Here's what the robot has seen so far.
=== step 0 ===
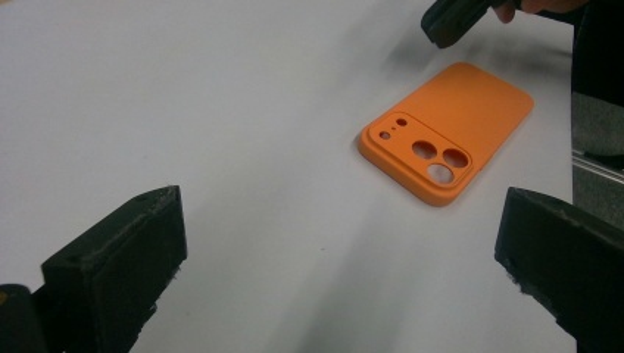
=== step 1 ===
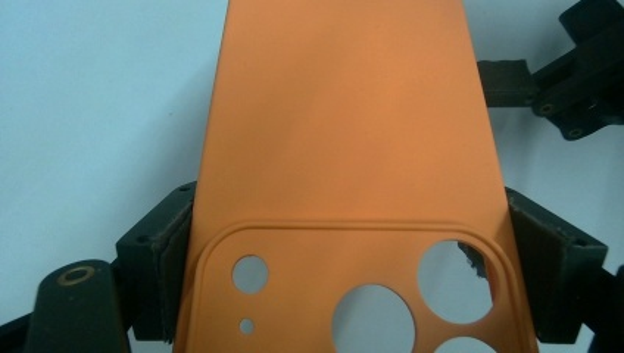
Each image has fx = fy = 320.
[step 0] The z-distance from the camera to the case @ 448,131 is 22.4 cm.
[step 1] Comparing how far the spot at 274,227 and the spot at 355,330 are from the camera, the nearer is the spot at 274,227.
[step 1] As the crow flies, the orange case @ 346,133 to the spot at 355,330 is 10.9 cm.
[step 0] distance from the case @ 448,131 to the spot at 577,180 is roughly 115.9 cm
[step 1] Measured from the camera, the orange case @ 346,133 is 7.6 cm away.
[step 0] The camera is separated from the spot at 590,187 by 104.8 cm.
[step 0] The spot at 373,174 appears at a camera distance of 21.2 cm.
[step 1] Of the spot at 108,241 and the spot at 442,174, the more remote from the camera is the spot at 108,241.
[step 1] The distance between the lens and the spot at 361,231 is 6.7 cm.
